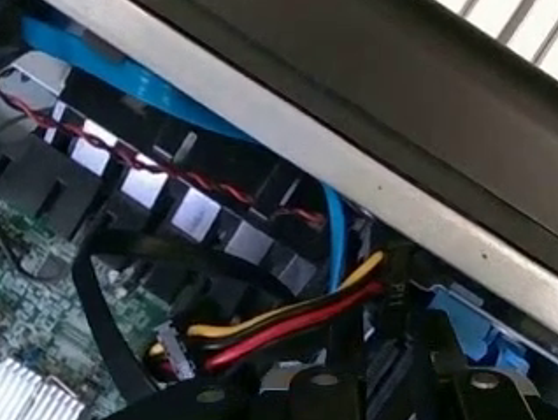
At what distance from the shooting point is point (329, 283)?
230 millimetres

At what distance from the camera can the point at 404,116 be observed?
0.151m

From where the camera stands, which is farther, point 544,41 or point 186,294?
point 544,41

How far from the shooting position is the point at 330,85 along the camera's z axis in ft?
0.496

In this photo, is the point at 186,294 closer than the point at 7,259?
Yes

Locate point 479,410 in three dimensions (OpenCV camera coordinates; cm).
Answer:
(3.0, 2.9, 10.2)

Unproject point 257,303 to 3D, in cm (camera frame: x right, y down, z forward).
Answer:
(-0.7, 3.2, 24.5)

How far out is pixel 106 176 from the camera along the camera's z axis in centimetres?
24.2

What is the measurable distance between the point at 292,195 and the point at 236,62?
0.078 metres

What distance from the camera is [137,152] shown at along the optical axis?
0.230 m

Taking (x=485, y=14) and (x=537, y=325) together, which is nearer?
(x=537, y=325)

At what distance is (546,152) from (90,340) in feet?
0.820

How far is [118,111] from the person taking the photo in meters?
0.233

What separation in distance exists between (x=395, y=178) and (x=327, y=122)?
0.066 feet

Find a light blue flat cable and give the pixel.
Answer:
(125, 86)

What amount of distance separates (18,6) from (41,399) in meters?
0.212

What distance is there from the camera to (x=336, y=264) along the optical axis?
0.226 metres

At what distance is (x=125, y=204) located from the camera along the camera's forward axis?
0.244 meters
